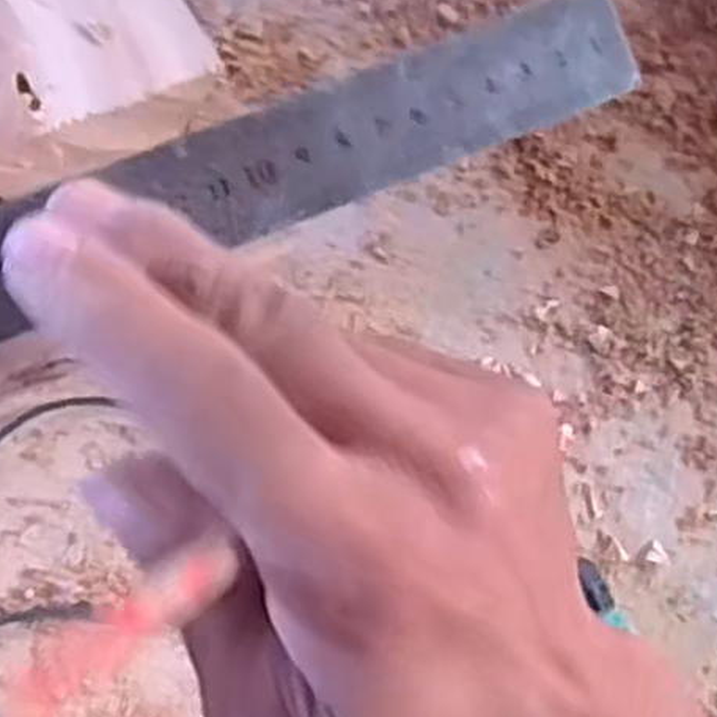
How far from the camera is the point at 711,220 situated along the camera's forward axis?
105.6 centimetres

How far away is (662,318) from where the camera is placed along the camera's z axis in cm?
102.4

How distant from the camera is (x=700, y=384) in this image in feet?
3.254

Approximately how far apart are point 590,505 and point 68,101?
780 millimetres

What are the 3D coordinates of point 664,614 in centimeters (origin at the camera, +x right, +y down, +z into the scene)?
(26.0, 21.7, 91.1)

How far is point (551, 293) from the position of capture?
1.049 m

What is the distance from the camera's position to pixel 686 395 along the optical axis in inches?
39.04

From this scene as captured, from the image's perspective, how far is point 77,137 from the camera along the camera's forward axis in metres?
0.242

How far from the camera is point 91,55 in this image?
0.809 ft

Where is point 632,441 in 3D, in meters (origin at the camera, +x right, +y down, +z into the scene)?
(0.250, 0.075, 0.980)

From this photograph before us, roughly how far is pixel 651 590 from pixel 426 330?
0.314m

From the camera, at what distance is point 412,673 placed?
197 millimetres

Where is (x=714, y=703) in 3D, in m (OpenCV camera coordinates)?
(0.285, 0.276, 0.854)

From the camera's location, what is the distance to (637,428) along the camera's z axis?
0.985m
